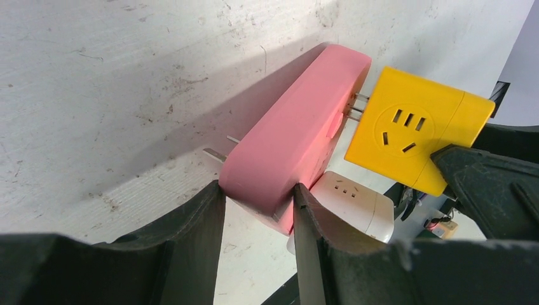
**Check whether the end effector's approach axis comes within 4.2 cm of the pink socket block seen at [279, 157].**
Yep

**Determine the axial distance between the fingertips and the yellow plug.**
Approximately 2.9 cm

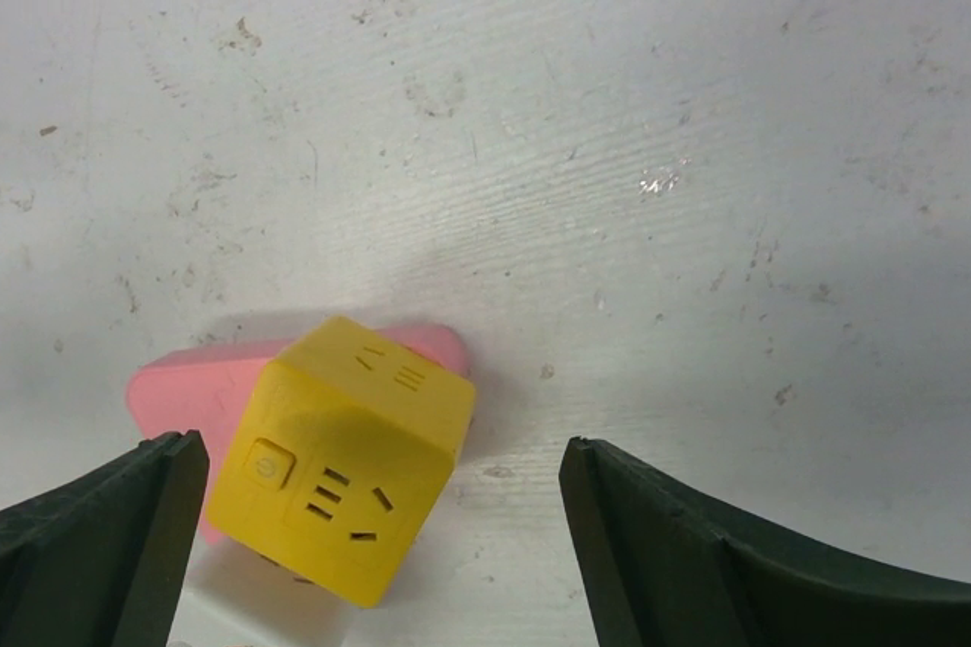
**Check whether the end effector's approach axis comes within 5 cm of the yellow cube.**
Yep

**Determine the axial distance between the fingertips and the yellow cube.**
Approximately 2.2 cm

